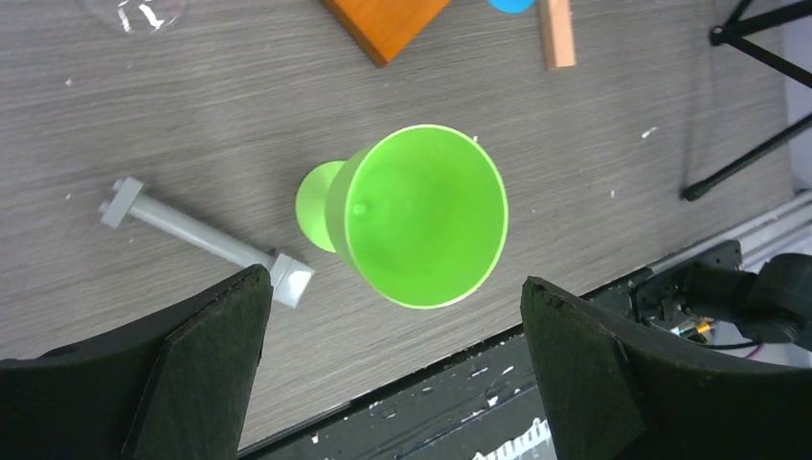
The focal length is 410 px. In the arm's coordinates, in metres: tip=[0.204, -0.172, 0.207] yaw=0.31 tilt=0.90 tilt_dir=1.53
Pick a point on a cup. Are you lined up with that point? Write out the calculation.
Cup: at (422, 216)
Spot straight below the gripper: (368, 270)
Gap right in the picture ≈ 0.054 m
Gap up in the picture ≈ 0.022 m
Picture right, in the arm's axes = (cos(yaw), sin(yaw)) = (cos(0.31), sin(0.31)) = (0.952, 0.305)
Picture up, in the arm's axes = (-sin(yaw), cos(yaw)) = (-0.305, 0.952)
Move = gap right × picture right + gap up × picture up = 0.054 × (0.952, 0.305) + 0.022 × (-0.305, 0.952) = (0.045, 0.037) m
New position = tip + move = (0.204, -0.172) + (0.045, 0.037) = (0.249, -0.135) m
Length of the move = √(0.045² + 0.037²) = 0.058 m
Lined up (within 0.02 m)? 0.058 ≥ 0.02, so no
